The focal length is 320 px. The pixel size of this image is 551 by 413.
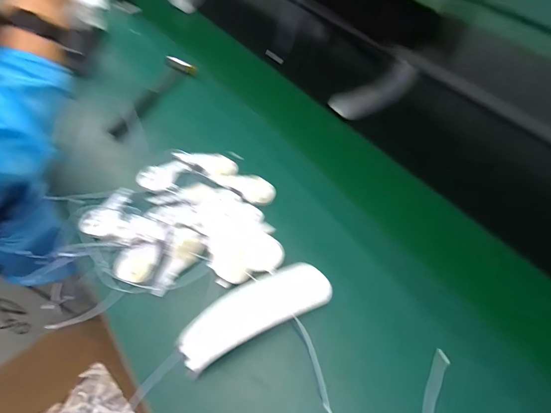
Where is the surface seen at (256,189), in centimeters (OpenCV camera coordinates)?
(-3.1, -2.7, 52.1)

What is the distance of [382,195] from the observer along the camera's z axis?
0.73 meters

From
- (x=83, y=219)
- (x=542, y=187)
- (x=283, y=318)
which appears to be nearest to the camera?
(x=283, y=318)

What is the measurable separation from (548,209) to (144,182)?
4.390ft

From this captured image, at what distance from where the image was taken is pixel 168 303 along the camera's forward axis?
1.410ft

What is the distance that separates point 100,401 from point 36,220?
49.3 centimetres

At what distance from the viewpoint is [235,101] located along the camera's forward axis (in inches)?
30.89

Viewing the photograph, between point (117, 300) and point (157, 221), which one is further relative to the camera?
point (157, 221)

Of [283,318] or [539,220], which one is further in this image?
[539,220]

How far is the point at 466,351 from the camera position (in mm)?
608

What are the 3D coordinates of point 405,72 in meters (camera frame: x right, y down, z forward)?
(0.278, -0.286, 0.689)

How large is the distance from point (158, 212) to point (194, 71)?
391 mm

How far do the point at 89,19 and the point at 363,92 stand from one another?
62.5 cm

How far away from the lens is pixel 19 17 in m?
0.40

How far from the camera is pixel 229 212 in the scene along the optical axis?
48.8 cm

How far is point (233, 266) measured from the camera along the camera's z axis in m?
0.43

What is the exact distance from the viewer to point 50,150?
450 millimetres

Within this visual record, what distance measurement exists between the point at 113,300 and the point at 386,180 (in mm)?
580

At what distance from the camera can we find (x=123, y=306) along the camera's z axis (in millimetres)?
426

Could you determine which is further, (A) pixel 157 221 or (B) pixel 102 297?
(A) pixel 157 221

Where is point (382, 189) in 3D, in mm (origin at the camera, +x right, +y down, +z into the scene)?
(241, -39, 729)

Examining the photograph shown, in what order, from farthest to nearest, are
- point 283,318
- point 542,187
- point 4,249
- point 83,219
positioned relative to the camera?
point 542,187 → point 4,249 → point 83,219 → point 283,318

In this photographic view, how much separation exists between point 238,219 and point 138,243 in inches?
5.65
